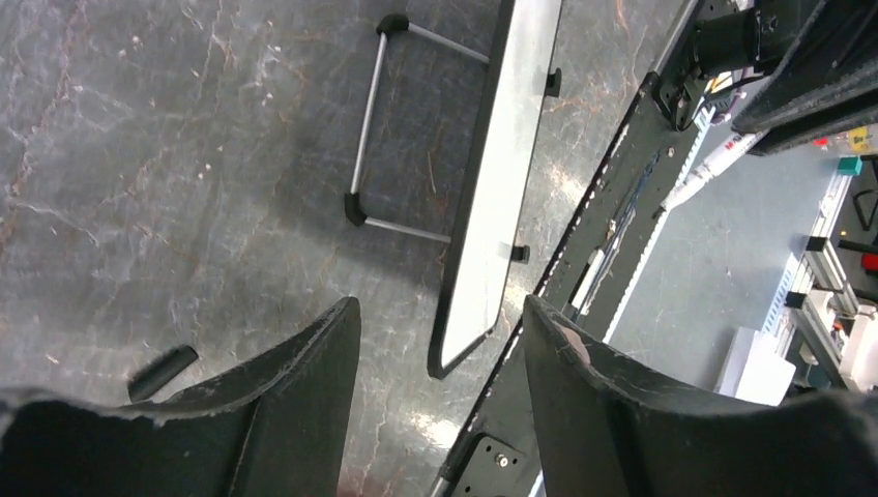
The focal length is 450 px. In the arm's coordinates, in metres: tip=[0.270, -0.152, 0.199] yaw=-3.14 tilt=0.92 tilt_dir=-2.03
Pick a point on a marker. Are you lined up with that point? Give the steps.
Marker: at (739, 144)
Going straight down, the gripper lands at: (303, 256)
Gap right in the picture ≈ 0.159 m
Gap up in the picture ≈ 0.064 m
Picture right, in the arm's axes = (cos(yaw), sin(yaw)) = (cos(-3.14), sin(-3.14)) = (-1.000, -0.002)
Picture up, in the arm's axes = (-sin(yaw), cos(yaw)) = (0.002, -1.000)
Move = gap right * picture right + gap up * picture up = 0.159 * (-1.000, -0.002) + 0.064 * (0.002, -1.000) = (-0.159, -0.064) m
New position = tip + move = (0.270, -0.152) + (-0.159, -0.064) = (0.111, -0.216) m
Length of the move = sqrt((-0.159)^2 + (-0.064)^2) = 0.171 m
Lined up (within 0.02 m)? 0.171 >= 0.02, so no
